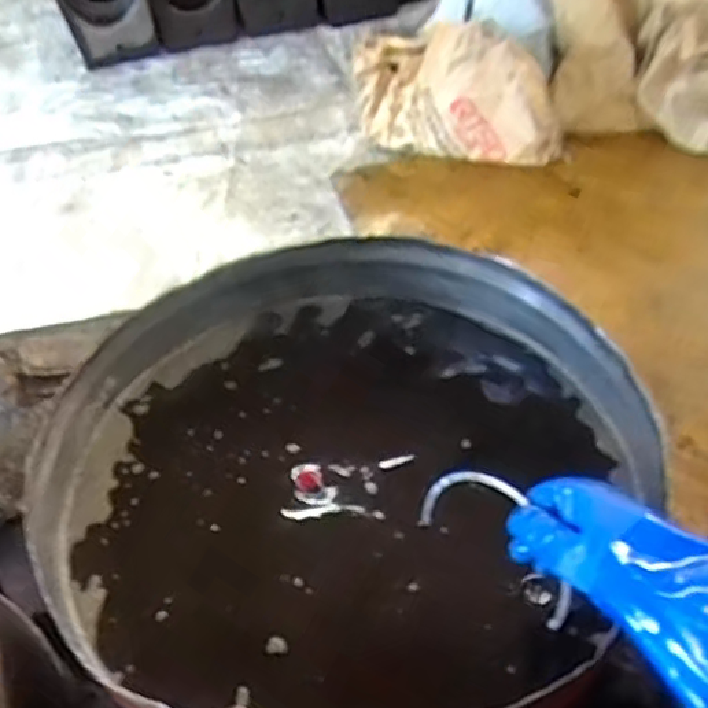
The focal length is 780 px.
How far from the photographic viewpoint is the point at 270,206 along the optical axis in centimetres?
156.8

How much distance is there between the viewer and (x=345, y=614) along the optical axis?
2.235 ft

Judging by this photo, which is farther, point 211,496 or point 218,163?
point 218,163

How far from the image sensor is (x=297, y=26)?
2.299 meters

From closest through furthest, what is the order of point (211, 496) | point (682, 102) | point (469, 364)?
1. point (211, 496)
2. point (469, 364)
3. point (682, 102)

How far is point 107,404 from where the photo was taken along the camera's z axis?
848 millimetres

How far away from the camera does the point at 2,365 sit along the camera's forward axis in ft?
4.253

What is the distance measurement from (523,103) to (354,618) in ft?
3.984

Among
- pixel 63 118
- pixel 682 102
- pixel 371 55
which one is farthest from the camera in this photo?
pixel 63 118

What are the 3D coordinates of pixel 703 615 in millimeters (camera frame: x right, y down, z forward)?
(221, 165, 493)

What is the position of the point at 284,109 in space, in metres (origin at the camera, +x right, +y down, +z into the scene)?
(-0.163, -0.577, 1.828)

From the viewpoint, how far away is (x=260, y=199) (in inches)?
63.13

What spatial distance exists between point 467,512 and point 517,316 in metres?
0.254

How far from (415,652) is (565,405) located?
0.312m

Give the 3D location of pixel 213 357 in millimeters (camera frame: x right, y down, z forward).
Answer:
(-162, 4, 895)

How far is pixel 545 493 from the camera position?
62.9 centimetres

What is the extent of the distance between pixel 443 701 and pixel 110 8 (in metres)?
2.033

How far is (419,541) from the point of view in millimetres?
725

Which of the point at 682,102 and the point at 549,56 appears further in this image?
the point at 549,56

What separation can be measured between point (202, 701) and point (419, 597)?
0.660 ft

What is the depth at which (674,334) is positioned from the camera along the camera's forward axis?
122.2cm

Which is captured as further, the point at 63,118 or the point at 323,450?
the point at 63,118

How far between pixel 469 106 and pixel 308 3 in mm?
1035
